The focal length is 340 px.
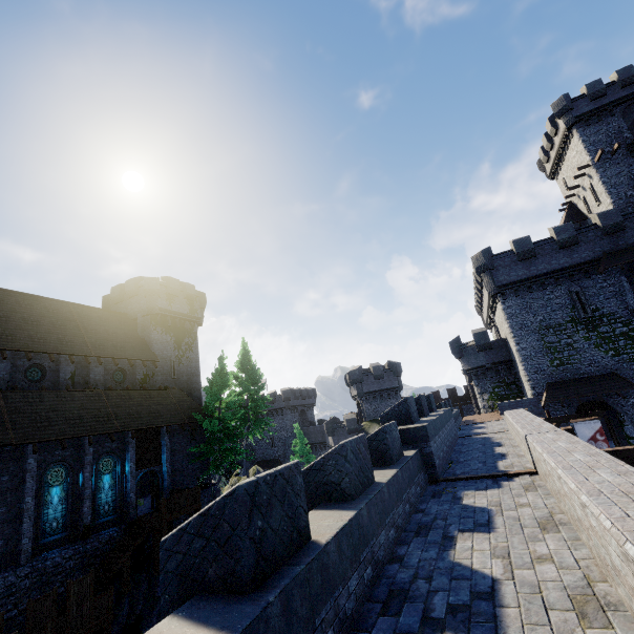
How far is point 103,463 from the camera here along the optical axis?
22.5 metres

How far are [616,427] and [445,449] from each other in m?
20.4

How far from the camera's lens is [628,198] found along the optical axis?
100 feet

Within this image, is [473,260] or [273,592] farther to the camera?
[473,260]

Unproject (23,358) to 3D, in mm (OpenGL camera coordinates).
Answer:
(-19553, -2765, -22543)

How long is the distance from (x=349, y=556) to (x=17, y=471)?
2220 cm

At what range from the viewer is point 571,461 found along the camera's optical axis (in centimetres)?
600

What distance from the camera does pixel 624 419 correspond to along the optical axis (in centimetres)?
2374

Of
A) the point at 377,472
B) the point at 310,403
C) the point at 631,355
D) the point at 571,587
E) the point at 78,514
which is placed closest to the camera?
the point at 571,587

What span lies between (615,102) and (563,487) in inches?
1703

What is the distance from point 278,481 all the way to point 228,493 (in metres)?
0.75

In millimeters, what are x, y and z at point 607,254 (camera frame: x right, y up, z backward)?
(22280, 4791, -25595)

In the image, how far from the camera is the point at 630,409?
938 inches

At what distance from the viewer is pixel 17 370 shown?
22065 millimetres

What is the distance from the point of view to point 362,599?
4.65m

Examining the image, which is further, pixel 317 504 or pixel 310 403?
pixel 310 403

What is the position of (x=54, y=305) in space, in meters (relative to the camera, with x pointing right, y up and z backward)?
(-21.40, 0.90, -27.47)

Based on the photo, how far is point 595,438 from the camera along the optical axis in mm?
16359

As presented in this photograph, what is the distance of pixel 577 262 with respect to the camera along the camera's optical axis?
26.4 meters

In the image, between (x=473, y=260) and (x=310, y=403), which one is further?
(x=310, y=403)

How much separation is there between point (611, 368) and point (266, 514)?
100 ft

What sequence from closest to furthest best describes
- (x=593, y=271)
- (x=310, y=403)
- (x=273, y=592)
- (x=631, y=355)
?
(x=273, y=592)
(x=631, y=355)
(x=593, y=271)
(x=310, y=403)

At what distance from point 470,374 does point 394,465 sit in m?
29.8
